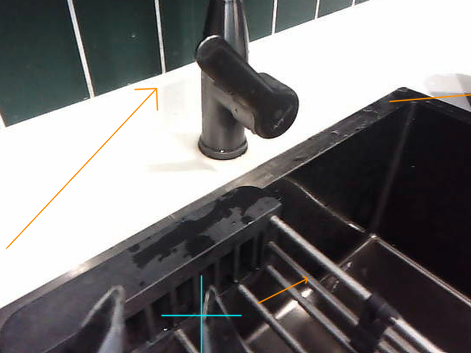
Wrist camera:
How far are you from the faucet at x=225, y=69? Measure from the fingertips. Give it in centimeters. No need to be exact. 17
